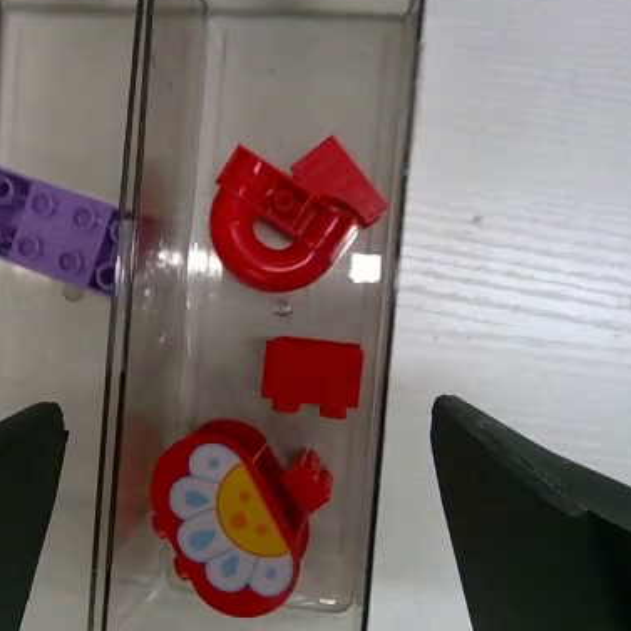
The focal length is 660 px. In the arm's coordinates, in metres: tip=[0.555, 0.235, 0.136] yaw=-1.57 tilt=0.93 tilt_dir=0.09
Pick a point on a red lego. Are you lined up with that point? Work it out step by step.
Red lego: at (305, 372)
Spot straight below the gripper: (286, 394)
Error right in the picture ≈ 0.006 m
Error up in the picture ≈ 0.007 m
Picture right, in the arm's axes = (cos(yaw), sin(yaw)) = (cos(-1.57), sin(-1.57)) = (0.001, -1.000)
Picture up, in the arm's axes = (-sin(yaw), cos(yaw)) = (1.000, 0.001)
Move = error right × picture right + error up × picture up = 0.006 × (0.001, -1.000) + 0.007 × (1.000, 0.001) = (0.007, -0.006) m
Goal = tip + move = (0.555, 0.235) + (0.007, -0.006) = (0.562, 0.229) m
Distance to move = √(0.007² + (-0.006)²) = 0.009 m
Lined up (within 0.02 m)? 0.009 < 0.02, so yes
